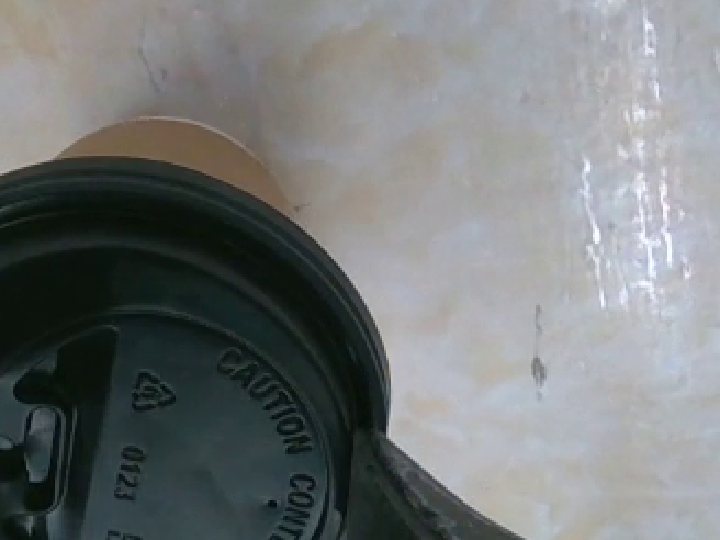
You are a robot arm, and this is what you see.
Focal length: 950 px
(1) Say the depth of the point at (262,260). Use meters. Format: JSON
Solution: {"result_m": 0.133}
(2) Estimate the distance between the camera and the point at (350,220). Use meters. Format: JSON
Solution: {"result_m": 0.245}
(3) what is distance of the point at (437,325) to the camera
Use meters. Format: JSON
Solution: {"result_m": 0.254}
